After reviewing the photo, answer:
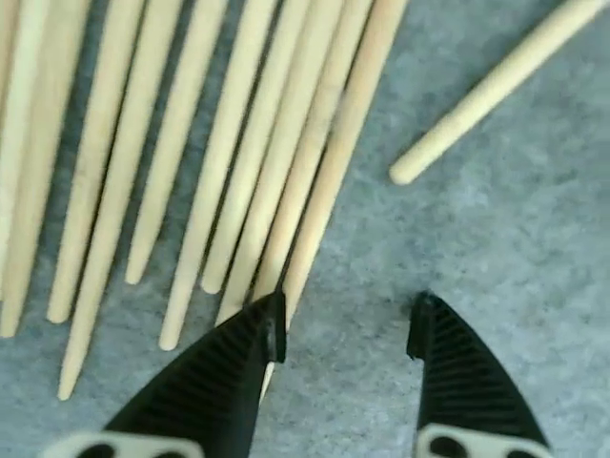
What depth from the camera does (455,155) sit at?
10.1cm

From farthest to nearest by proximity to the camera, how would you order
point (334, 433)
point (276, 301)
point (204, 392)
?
point (334, 433), point (276, 301), point (204, 392)

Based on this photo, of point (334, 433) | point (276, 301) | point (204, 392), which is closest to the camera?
point (204, 392)

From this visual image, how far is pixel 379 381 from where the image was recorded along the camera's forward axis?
0.465 feet

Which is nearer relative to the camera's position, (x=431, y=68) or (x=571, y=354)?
(x=431, y=68)

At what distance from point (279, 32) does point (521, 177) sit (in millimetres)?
65

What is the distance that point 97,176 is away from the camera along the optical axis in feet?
0.338

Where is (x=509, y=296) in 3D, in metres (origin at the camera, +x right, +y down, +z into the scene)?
(0.055, 0.019, 0.123)

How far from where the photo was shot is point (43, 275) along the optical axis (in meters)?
0.120

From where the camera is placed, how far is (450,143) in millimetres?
97

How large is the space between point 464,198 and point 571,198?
2.6 cm

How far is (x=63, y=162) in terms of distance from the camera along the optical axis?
0.341 ft

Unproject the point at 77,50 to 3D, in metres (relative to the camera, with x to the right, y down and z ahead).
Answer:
(-0.050, -0.037, 0.090)

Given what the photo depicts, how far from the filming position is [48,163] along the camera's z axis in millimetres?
100

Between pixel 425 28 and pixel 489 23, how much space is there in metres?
0.013

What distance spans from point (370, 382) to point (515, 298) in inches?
2.09

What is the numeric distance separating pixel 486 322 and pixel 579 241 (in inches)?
1.33

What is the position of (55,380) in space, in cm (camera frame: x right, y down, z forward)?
(-8.7, 5.0, 14.3)

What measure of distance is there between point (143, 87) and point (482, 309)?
0.106 metres

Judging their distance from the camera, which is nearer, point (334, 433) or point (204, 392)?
point (204, 392)

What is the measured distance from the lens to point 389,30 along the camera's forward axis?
0.287 feet

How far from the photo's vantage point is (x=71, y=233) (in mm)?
110
